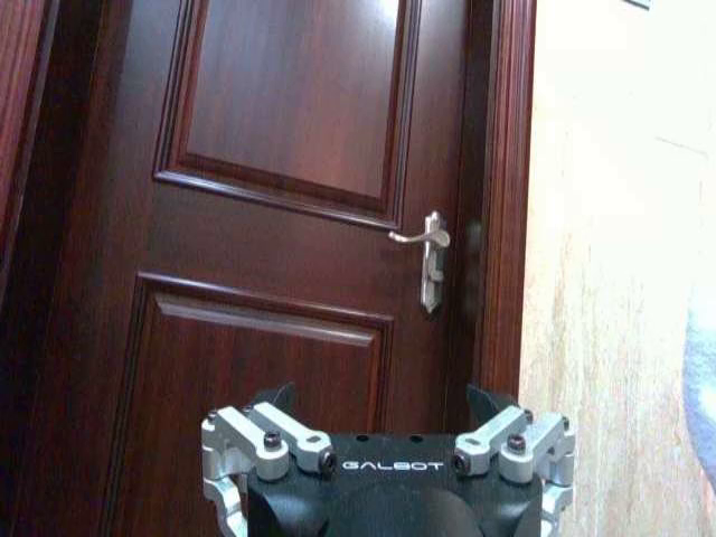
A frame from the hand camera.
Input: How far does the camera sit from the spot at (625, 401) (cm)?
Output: 66.1 centimetres.
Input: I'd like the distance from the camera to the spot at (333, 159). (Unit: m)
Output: 0.688 metres.
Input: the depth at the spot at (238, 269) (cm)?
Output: 63.2 centimetres.
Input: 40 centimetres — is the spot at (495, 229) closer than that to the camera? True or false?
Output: False.
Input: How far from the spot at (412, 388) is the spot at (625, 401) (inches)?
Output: 15.4 inches.
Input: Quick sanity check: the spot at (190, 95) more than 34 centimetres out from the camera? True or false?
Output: True.
